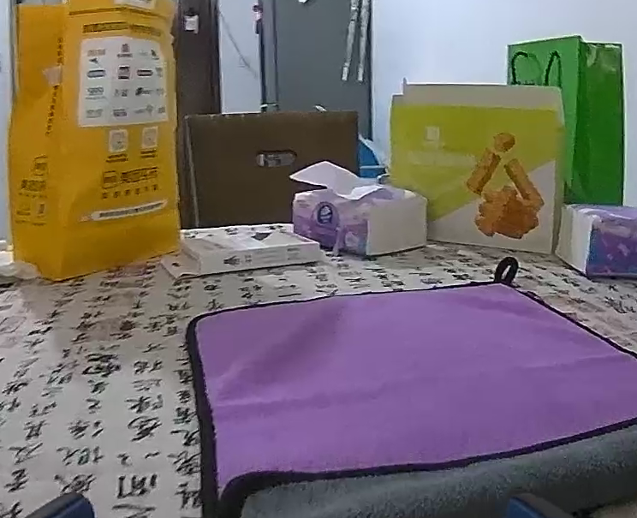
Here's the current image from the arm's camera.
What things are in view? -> A purple cloth, a patterned tablecloth, a yellow bag, a green bag, a brown box, a green-yellow box, a flat white box and purple-and-white tissue packs.
does the camera sit more than 30 in from the patterned tablecloth at <4, 422> -> No
Guess how far the green bag at <578, 114> is from the lens. -> Roughly 29.7 in
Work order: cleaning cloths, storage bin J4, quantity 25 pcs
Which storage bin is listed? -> J4
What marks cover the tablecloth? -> Black Chinese-style characters
Work out how far the yellow bag at <94, 139> is from the camera's viewpoint. -> Roughly 24.6 in
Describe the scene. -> A purple cloth with a dark edge and grey underside lies on a table covered in a character-print tablecloth. Behind it are a yellow bag, tissue packs, a flat white box, a brown box, a green-yellow box and a green bag. A white wall and a grey door are in the background.
